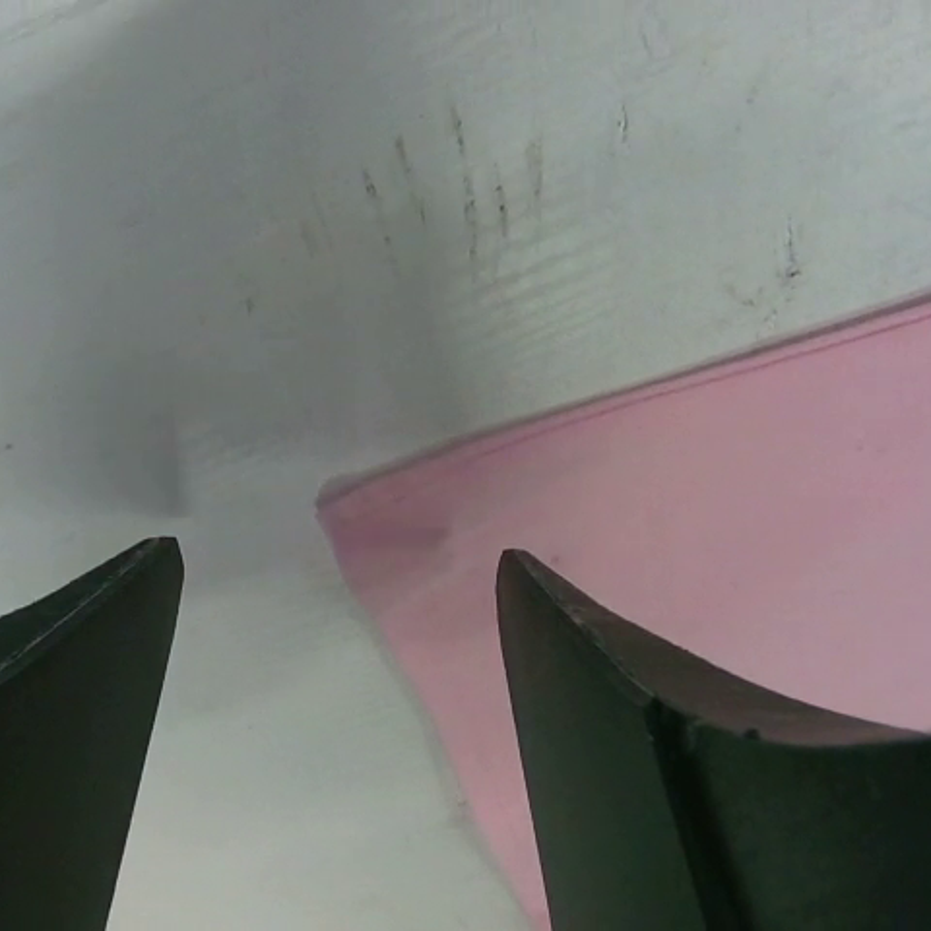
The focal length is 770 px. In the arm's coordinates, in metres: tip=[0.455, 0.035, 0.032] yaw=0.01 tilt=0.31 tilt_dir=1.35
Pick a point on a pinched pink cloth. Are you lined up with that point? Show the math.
Pinched pink cloth: pixel (776, 509)
Going straight down, the gripper lands at: (332, 508)
Gap right in the picture: about 0.102 m
Gap up in the picture: about -0.007 m
Picture right, in the arm's axes = (cos(yaw), sin(yaw)) = (cos(0.01), sin(0.01)) = (1.000, 0.010)
Picture up, in the arm's axes = (-sin(yaw), cos(yaw)) = (-0.010, 1.000)
Move = gap right * picture right + gap up * picture up = 0.102 * (1.000, 0.010) + (-0.007) * (-0.010, 1.000) = (0.102, -0.006) m
Target = tip + move = (0.455, 0.035) + (0.102, -0.006) = (0.557, 0.029) m
Length of the move = sqrt(0.102^2 + (-0.006)^2) = 0.102 m
Lined up (within 0.02 m)? 0.102 >= 0.02, so no
